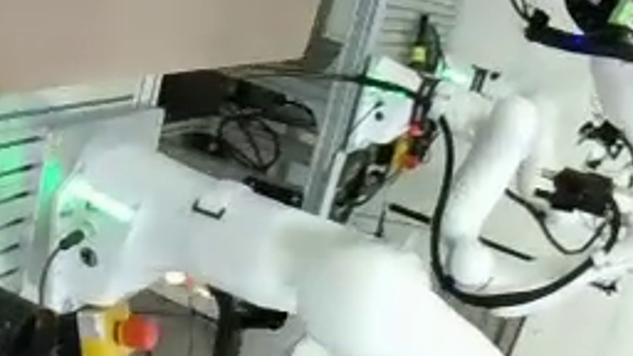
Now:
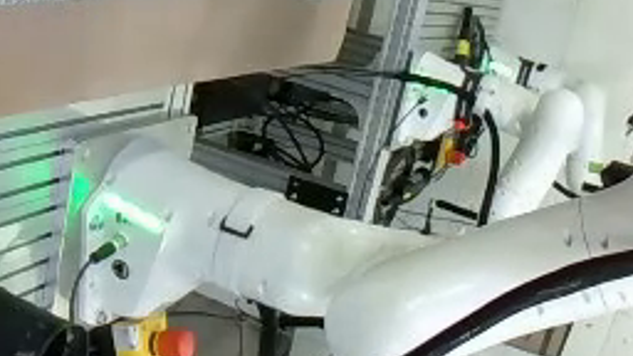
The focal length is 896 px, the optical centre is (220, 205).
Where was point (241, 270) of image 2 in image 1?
[209, 258]
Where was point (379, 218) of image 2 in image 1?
[334, 219]
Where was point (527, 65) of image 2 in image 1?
[481, 73]
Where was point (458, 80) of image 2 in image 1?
[415, 85]
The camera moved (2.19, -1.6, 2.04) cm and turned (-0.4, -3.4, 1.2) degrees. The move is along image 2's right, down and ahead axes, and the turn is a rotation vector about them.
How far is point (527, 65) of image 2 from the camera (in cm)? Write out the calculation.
Match in image 1: (481, 73)
Lens distortion: too large to triangulate
Depth ≈ 252.5 cm
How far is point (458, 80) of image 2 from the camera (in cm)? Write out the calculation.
Match in image 1: (415, 85)
Lens distortion: too large to triangulate
Depth ≈ 197.5 cm
